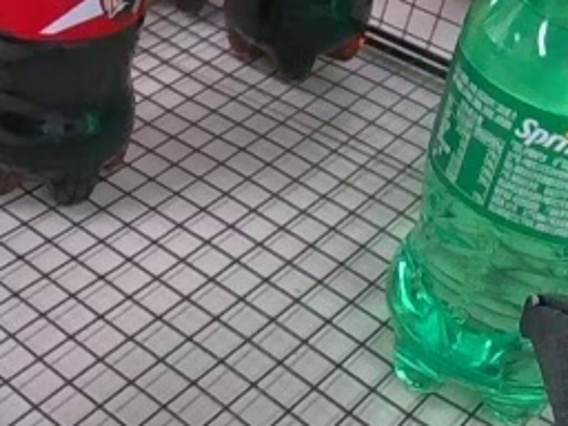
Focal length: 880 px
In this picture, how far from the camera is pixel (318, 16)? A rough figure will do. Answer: 14 in.
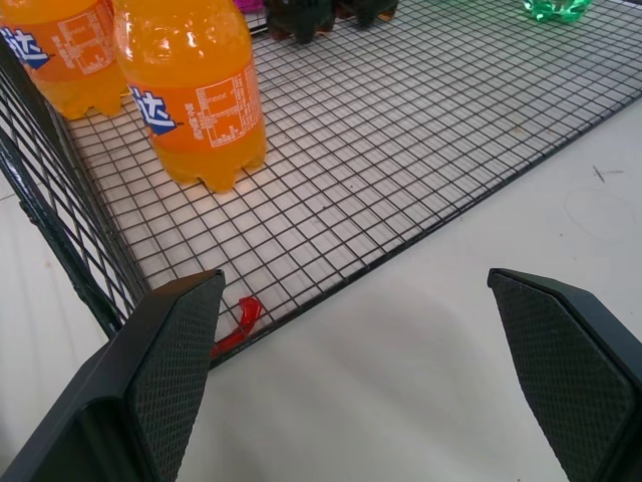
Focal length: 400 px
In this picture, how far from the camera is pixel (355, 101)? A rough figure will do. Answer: 11 in.
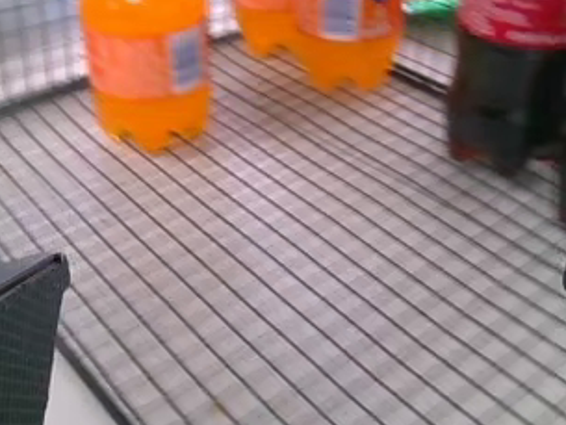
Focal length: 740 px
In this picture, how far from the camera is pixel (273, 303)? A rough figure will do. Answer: 12 in.
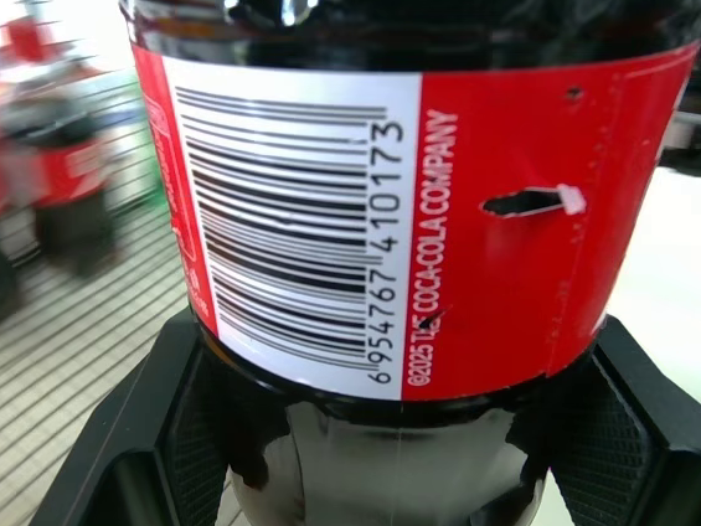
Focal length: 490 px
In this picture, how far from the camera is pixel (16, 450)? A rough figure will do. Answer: 9 in.
